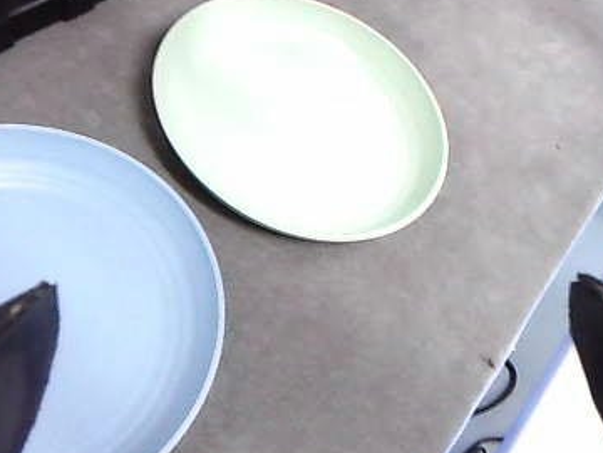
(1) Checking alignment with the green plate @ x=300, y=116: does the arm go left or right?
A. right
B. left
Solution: B.
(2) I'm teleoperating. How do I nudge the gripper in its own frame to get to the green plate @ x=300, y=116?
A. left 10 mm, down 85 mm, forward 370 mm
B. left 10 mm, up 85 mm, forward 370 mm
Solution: A.
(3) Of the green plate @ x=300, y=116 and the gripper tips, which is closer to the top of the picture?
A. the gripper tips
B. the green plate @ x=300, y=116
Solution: B.
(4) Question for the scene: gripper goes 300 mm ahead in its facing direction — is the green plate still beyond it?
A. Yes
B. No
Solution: A.
